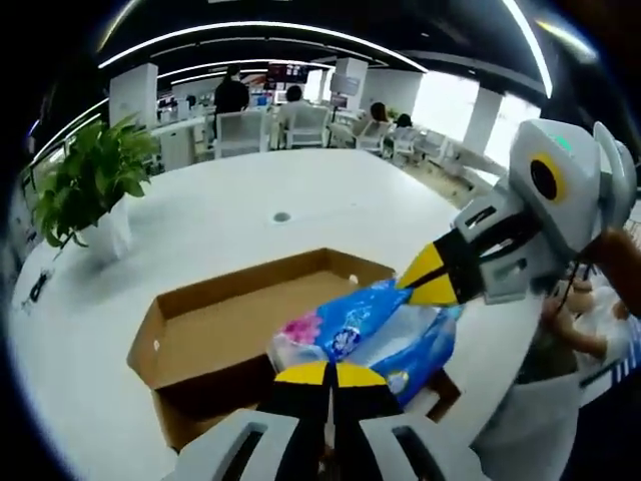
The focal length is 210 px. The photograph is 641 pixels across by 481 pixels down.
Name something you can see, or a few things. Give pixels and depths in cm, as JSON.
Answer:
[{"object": "blue soft pack", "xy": [366, 325], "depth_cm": 13.4}]

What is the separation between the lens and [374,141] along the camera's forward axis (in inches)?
97.54

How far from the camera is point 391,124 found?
2.27 m

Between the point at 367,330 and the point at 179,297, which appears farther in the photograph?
the point at 179,297

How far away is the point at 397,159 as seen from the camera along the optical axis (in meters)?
3.47

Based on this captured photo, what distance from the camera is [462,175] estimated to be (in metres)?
3.54

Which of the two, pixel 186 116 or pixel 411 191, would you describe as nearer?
pixel 411 191

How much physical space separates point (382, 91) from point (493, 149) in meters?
3.31

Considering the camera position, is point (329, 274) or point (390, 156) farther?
point (390, 156)

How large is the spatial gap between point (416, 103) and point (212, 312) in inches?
223.11

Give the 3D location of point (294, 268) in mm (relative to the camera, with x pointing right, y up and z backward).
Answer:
(-61, -8, -349)

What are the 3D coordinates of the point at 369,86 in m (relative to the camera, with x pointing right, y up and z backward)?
(1.057, 5.041, -4.417)

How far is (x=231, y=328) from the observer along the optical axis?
0.750ft

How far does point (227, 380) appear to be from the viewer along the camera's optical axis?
17.8 cm

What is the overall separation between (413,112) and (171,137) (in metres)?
5.00

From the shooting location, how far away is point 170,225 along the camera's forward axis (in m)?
0.42

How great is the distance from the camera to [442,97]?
317.6 cm

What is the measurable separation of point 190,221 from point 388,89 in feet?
19.88
